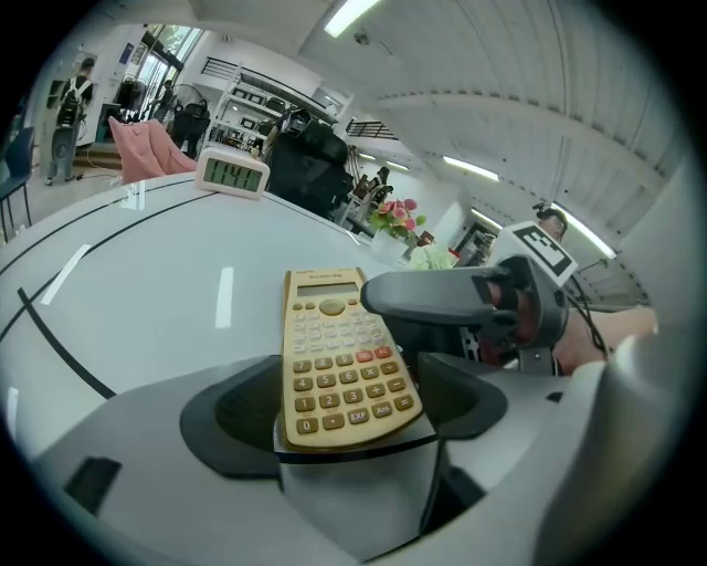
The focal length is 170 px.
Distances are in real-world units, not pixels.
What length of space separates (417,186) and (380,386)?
584.6 centimetres

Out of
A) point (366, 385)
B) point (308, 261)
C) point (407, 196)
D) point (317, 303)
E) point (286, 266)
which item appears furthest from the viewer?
point (407, 196)

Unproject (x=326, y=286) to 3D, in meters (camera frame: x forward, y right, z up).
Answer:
(0.159, -0.024, -0.009)

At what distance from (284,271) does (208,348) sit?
0.117 metres

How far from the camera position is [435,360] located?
67 mm

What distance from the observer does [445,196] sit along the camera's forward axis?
428.9 cm

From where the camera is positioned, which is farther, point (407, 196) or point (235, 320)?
point (407, 196)

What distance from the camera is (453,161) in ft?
8.882

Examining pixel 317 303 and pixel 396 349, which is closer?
pixel 396 349

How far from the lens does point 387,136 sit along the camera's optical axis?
4.194 metres

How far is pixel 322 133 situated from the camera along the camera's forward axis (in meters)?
0.742

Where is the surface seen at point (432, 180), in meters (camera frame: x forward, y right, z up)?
(4.450, 2.531, 3.022)

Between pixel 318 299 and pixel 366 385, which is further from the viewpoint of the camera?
pixel 318 299

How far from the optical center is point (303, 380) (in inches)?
3.56

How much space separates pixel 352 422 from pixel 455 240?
6.099m

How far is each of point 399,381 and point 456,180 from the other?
5.516 metres

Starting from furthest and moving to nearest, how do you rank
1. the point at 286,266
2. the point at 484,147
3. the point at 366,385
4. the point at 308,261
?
the point at 484,147 > the point at 308,261 > the point at 286,266 > the point at 366,385

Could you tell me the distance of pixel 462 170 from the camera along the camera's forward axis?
10.509ft

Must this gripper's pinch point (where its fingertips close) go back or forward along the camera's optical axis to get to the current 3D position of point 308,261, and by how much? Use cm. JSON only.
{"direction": "forward", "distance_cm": 12.1}

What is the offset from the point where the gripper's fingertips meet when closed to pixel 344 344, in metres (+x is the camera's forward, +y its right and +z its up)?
(0.005, -0.013, 0.005)

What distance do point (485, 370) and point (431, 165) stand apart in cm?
544.6

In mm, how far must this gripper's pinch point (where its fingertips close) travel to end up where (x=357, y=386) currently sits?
22

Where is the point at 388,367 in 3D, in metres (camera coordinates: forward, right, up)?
(0.114, 0.028, -0.067)

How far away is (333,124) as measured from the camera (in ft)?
7.900

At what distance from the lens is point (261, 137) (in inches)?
76.50

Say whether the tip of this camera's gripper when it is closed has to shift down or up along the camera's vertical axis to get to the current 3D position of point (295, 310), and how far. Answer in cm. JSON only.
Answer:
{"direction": "up", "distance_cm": 2.7}

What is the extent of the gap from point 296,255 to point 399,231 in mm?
225
